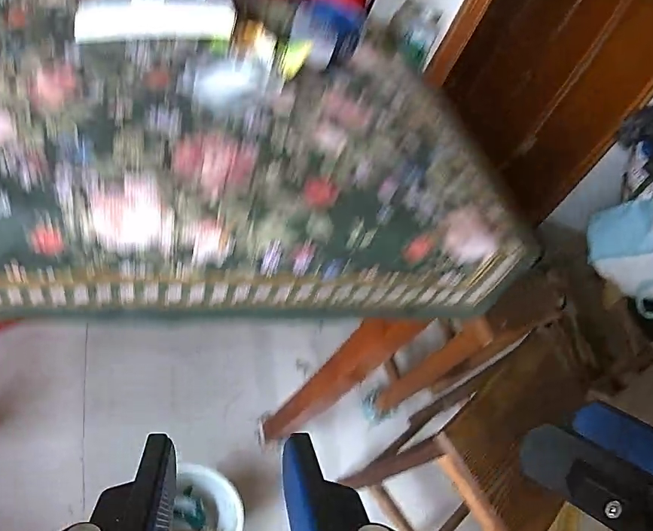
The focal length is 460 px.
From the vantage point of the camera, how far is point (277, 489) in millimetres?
883

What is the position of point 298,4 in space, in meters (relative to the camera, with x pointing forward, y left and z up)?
(0.545, 0.019, 0.347)

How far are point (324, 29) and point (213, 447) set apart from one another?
2.624 ft

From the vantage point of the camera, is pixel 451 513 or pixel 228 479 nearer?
pixel 228 479

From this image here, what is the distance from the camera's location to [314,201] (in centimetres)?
32.4

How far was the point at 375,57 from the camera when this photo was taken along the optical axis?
53.6cm

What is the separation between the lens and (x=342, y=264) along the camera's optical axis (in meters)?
0.34

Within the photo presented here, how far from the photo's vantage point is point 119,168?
279 millimetres

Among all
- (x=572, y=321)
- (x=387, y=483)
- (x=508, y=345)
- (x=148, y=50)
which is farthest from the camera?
(x=572, y=321)

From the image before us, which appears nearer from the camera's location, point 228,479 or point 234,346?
point 228,479

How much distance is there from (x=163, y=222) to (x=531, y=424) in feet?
2.12

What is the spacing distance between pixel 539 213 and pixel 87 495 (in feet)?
6.06

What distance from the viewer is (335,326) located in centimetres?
119.0

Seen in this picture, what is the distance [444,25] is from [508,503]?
3.356 feet

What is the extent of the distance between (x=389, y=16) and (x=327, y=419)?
0.95 metres

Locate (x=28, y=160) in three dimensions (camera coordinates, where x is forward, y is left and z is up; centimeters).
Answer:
(25.8, 19.2, 7.8)

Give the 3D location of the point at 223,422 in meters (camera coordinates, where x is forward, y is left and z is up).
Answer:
(0.923, 0.214, -0.333)

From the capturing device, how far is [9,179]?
0.798 feet

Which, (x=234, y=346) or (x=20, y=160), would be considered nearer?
(x=20, y=160)

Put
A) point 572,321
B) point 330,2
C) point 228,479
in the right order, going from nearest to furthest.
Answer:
point 330,2
point 228,479
point 572,321

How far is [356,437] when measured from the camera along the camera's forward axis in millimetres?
1027

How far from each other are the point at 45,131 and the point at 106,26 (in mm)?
169

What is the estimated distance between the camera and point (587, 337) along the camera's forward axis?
62.77 inches
